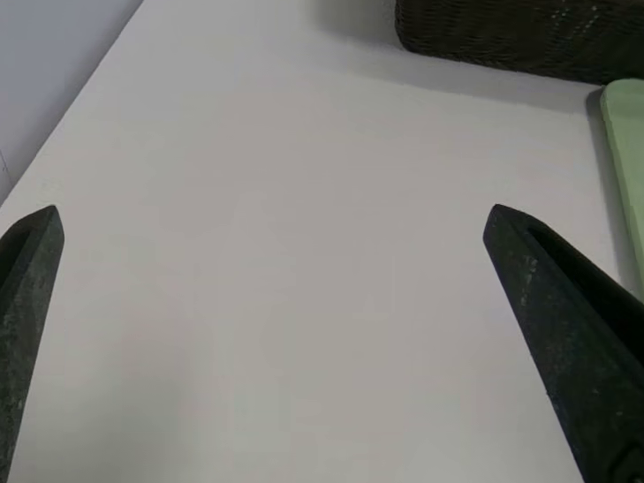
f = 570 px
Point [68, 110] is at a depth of 43cm.
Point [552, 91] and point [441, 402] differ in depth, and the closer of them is point [441, 402].
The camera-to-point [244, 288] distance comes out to 36cm.
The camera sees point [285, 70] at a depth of 50cm.
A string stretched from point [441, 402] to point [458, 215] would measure 14cm.
